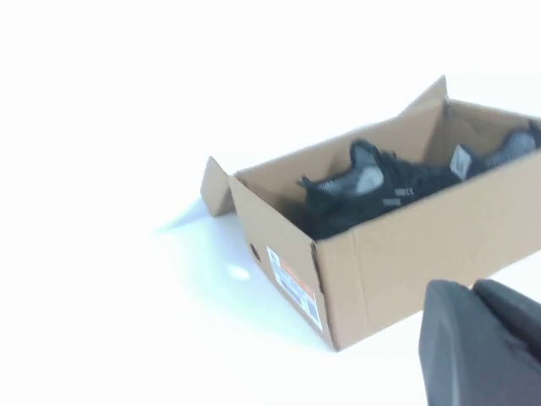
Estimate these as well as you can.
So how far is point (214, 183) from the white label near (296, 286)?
0.273 m

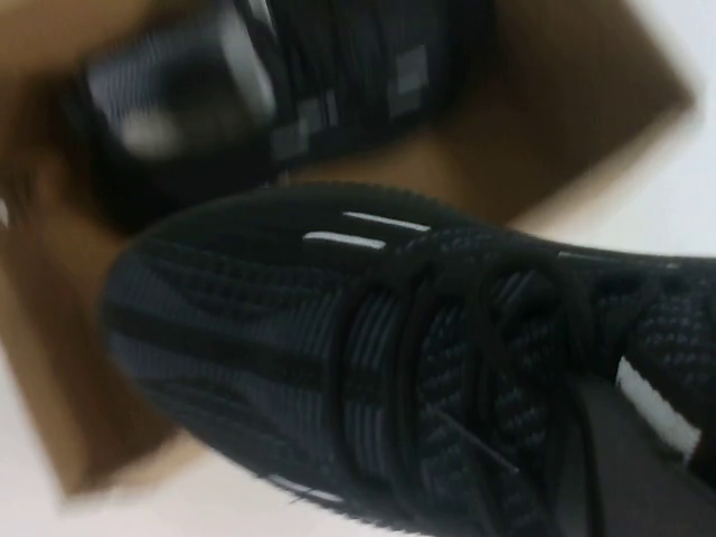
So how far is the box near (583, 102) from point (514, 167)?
0.060 m

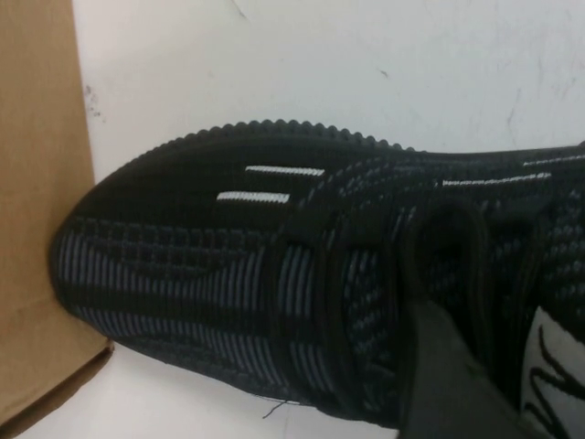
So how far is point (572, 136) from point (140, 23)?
0.164 m

